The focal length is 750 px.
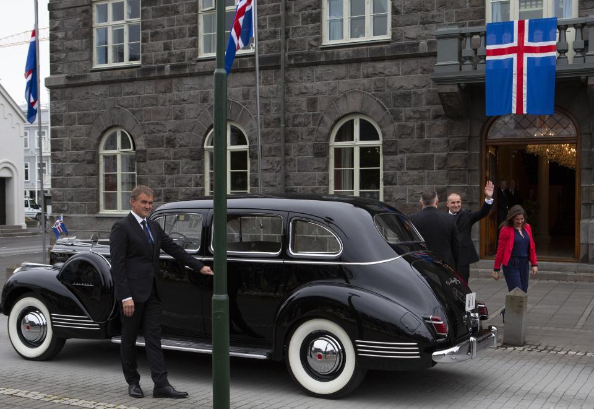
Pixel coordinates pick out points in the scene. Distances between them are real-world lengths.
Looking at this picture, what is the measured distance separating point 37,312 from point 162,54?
12.3m

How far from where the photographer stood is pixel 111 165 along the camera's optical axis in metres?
20.7

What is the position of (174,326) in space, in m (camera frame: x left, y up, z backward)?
(1.23, -1.22, -7.54)

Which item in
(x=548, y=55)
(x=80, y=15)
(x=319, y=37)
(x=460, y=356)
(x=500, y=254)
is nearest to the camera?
(x=460, y=356)

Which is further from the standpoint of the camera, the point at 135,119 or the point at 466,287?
the point at 135,119

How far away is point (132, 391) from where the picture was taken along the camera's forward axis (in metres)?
6.69

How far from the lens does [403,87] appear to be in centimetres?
1633

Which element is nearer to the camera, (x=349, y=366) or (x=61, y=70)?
(x=349, y=366)

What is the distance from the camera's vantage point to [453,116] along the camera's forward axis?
1570 centimetres

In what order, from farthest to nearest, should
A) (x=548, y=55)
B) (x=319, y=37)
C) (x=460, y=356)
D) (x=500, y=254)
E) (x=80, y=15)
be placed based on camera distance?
(x=80, y=15) → (x=319, y=37) → (x=548, y=55) → (x=500, y=254) → (x=460, y=356)

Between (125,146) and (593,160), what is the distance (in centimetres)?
1190

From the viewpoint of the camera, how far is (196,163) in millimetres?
18969

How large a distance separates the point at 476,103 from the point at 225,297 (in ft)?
37.0

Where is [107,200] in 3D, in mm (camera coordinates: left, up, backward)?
(5231, 111, -20781)

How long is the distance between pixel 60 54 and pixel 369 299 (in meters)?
17.1

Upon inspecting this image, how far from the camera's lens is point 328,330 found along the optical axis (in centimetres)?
665

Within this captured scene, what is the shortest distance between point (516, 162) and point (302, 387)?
14.8m

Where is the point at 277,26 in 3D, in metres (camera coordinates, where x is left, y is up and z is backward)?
(0.46, 4.22, -17.80)

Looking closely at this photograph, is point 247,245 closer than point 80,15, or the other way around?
point 247,245

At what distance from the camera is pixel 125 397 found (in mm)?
6676

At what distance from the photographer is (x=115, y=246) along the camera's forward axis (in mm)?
6723

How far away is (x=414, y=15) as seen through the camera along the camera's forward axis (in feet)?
53.2

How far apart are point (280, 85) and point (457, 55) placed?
4539mm
